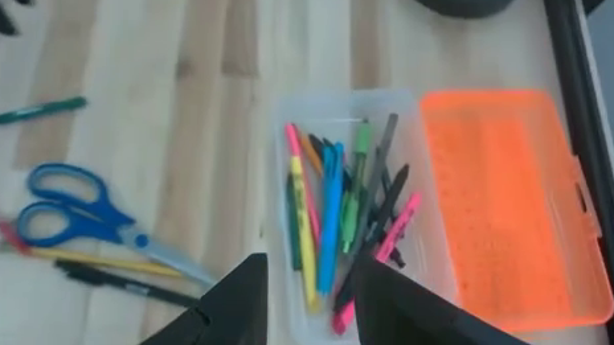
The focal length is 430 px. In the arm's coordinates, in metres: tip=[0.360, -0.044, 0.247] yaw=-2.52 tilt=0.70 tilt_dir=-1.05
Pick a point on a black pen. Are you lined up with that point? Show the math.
Black pen: pixel (78, 271)
Where the gripper would land, going straight down: (256, 323)
Offset right in the image ≈ -0.147 m
Offset up in the image ≈ 0.039 m
Image right, in the arm's axes = (cos(yaw), sin(yaw)) = (cos(-2.52), sin(-2.52)) = (-0.813, -0.582)
Image up, in the arm's axes = (-sin(yaw), cos(yaw)) = (0.582, -0.813)
Move = offset right × image right + offset up × image up = -0.147 × (-0.813, -0.582) + 0.039 × (0.582, -0.813) = (0.142, 0.054) m
New position = tip + move = (0.360, -0.044) + (0.142, 0.054) = (0.502, 0.010) m
Distance to move = √(0.142² + 0.054²) = 0.152 m
Lined up (within 0.02 m)? 0.152 ≥ 0.02, so no
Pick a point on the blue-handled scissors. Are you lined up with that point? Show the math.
Blue-handled scissors: pixel (97, 221)
Where the gripper would land, going straight down: (256, 323)
Offset right in the image ≈ -0.137 m
Offset up in the image ≈ 0.081 m
Image right, in the arm's axes = (cos(yaw), sin(yaw)) = (cos(-2.52), sin(-2.52)) = (-0.813, -0.582)
Image up, in the arm's axes = (-sin(yaw), cos(yaw)) = (0.582, -0.813)
Move = offset right × image right + offset up × image up = -0.137 × (-0.813, -0.582) + 0.081 × (0.582, -0.813) = (0.159, 0.014) m
New position = tip + move = (0.360, -0.044) + (0.159, 0.014) = (0.519, -0.030) m
Distance to move = √(0.159² + 0.014²) = 0.160 m
Lined up (within 0.02 m)? 0.160 ≥ 0.02, so no
